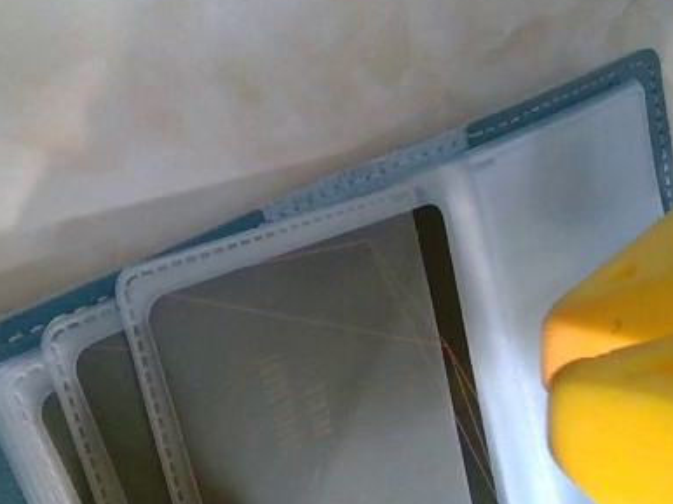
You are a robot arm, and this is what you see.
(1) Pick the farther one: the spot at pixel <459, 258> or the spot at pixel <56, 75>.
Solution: spot at pixel <459, 258>
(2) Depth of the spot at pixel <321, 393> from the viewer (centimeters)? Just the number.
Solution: 9.9
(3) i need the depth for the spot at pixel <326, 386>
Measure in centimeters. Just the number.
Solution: 10.0
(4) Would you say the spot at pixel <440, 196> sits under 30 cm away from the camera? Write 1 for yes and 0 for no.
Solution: 1
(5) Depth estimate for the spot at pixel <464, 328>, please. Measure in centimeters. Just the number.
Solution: 11.8
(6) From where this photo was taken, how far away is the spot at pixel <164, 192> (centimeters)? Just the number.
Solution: 9.7
